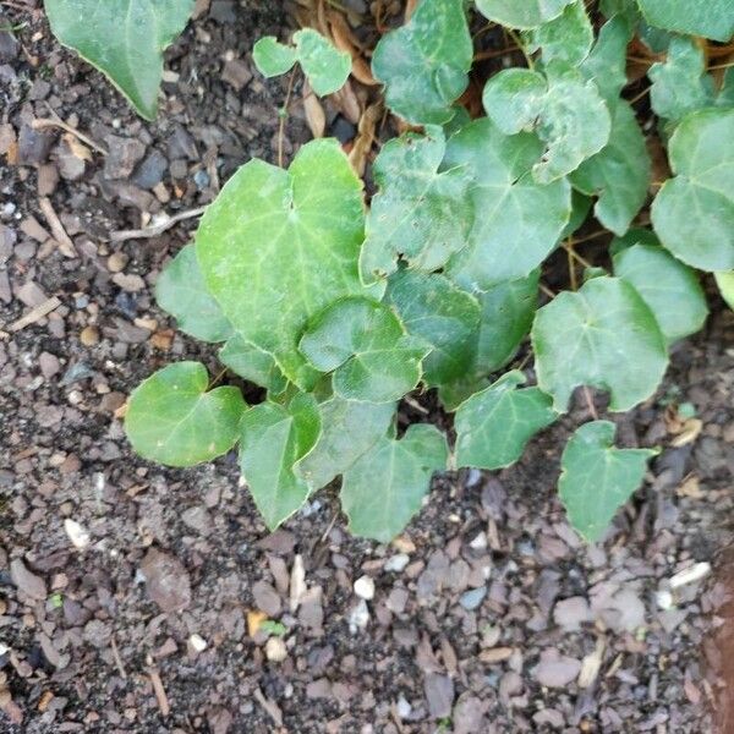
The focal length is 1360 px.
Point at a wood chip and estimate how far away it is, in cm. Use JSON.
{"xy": [56, 228], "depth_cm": 47.8}
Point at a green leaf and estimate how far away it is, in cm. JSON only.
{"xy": [284, 250], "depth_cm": 41.8}
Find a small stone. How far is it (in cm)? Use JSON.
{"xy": [166, 580], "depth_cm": 49.6}
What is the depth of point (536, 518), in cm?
52.2
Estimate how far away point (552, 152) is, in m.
0.43
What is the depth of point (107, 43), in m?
0.39
